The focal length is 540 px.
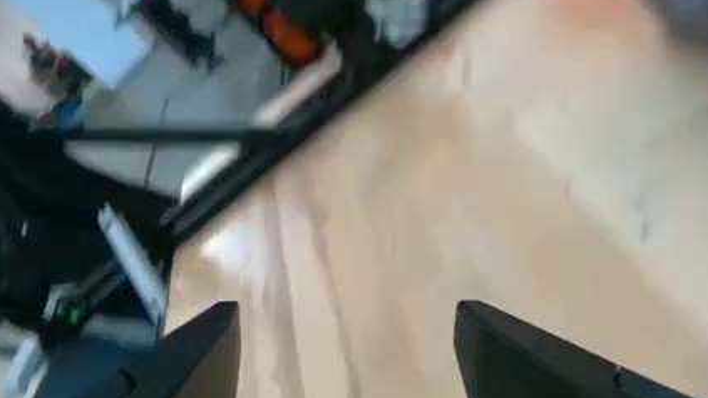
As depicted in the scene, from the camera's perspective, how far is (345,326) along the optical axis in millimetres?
420

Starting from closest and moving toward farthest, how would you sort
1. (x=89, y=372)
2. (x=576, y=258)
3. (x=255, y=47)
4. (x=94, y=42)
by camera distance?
(x=576, y=258), (x=89, y=372), (x=255, y=47), (x=94, y=42)

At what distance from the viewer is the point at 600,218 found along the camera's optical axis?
1.135 feet

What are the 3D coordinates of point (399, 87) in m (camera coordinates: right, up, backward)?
(0.047, 0.120, -0.605)

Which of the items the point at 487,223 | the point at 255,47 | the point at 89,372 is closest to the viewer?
the point at 487,223

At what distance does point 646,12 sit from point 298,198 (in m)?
0.348

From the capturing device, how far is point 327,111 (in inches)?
25.45

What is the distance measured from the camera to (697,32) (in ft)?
1.206

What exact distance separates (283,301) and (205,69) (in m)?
3.997

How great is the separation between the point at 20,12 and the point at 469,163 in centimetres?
530.5

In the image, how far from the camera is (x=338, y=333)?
420 mm

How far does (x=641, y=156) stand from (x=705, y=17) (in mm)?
86

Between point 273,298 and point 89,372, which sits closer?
point 273,298

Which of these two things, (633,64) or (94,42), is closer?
(633,64)

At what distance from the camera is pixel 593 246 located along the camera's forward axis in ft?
1.100

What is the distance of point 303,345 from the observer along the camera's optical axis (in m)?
0.436

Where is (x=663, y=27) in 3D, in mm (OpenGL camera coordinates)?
(211, 117, -403)

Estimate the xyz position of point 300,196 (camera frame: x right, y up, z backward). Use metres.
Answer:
(-0.060, 0.002, -0.594)

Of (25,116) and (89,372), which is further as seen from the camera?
(89,372)

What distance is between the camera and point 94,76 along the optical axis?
4.905 meters

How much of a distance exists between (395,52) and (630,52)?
267 mm

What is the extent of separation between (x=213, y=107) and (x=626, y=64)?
3.498 metres

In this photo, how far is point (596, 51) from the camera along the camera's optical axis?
44.4 cm
